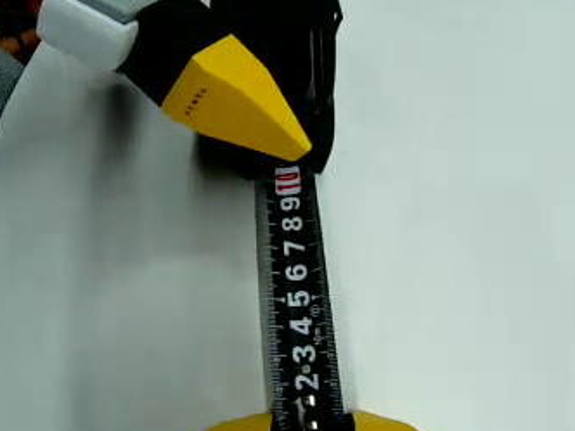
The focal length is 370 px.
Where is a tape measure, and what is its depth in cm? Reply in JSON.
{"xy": [307, 409], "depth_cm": 10.6}
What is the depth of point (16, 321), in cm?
13.3
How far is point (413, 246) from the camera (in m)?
0.144
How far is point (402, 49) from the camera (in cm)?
18.5
